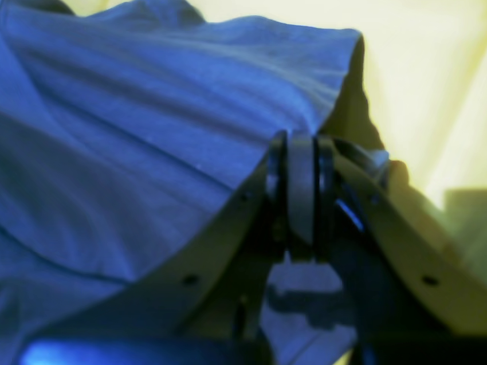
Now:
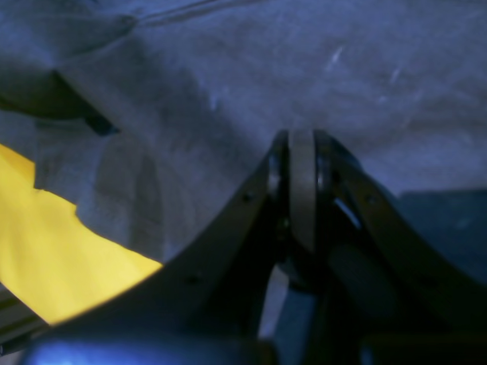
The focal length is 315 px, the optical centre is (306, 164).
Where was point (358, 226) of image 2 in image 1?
on the gripper
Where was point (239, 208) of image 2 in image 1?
on the gripper
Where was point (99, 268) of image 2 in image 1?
out of view
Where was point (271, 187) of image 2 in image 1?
on the gripper
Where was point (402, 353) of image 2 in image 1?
on the gripper
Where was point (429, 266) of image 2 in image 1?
on the gripper
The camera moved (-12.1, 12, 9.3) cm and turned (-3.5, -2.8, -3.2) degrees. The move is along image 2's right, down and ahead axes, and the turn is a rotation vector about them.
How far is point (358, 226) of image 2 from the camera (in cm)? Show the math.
In image 1: it moves with the camera, so can't triangulate
Estimated depth ≈ 7.8 cm
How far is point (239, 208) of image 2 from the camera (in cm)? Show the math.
In image 1: it moves with the camera, so can't triangulate
Estimated depth ≈ 7.9 cm
